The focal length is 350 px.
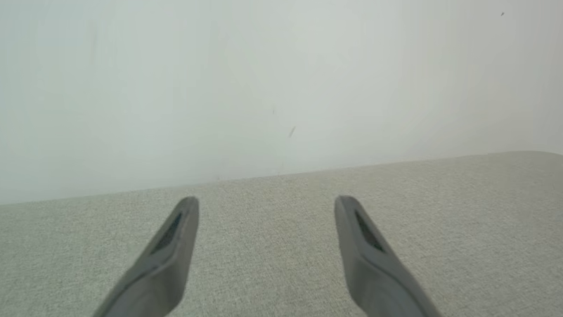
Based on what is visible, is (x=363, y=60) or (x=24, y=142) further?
(x=363, y=60)

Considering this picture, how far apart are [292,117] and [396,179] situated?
18.8 centimetres

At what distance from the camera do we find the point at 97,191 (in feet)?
1.445

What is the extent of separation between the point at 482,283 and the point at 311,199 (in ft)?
0.482

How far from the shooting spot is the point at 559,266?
0.819 feet

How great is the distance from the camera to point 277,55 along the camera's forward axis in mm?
476

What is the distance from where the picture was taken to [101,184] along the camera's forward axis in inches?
17.35

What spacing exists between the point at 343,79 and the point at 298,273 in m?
0.372

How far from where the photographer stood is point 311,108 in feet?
1.705

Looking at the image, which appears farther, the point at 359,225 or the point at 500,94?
the point at 500,94

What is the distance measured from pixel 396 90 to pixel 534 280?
38.3 cm

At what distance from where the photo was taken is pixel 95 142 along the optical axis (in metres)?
0.422

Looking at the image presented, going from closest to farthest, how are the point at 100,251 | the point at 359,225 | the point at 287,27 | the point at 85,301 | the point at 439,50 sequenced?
the point at 359,225 < the point at 85,301 < the point at 100,251 < the point at 287,27 < the point at 439,50

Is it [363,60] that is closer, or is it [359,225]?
[359,225]

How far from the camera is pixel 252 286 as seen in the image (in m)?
0.200

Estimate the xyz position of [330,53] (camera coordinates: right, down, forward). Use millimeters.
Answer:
(70, -150, 502)

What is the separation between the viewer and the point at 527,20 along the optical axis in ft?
1.993

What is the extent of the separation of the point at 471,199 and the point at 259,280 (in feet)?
0.812

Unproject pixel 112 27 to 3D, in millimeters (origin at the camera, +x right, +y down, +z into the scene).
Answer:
(-198, -154, 392)

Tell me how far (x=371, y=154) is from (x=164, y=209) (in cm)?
39.8

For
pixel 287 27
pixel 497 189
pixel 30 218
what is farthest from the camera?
pixel 287 27

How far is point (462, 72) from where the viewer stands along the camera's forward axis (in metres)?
0.597

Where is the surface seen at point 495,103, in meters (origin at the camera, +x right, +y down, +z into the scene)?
(0.390, -0.099, 0.644)
